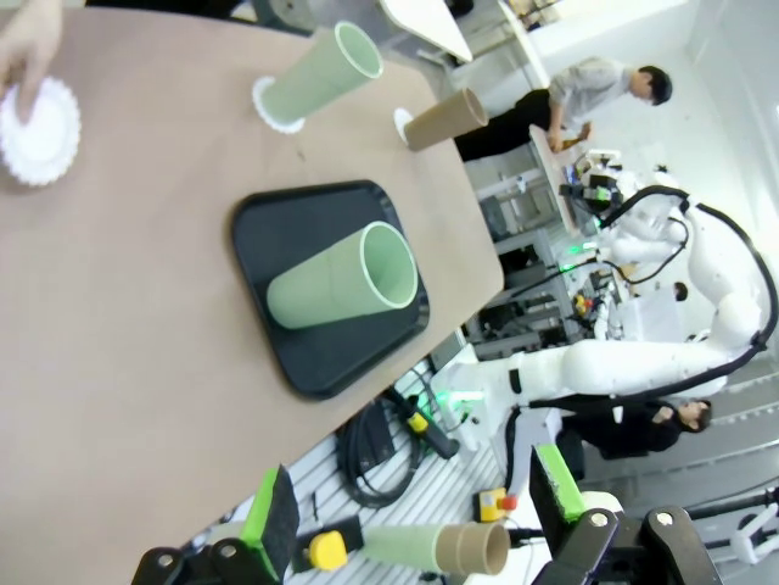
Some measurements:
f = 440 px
Would the coaster seen at (39, 149) get closer to the centre if the camera's view shifted left?
Yes
Is the coaster seen at (39, 149) lost if only the left half of the frame is kept?
No
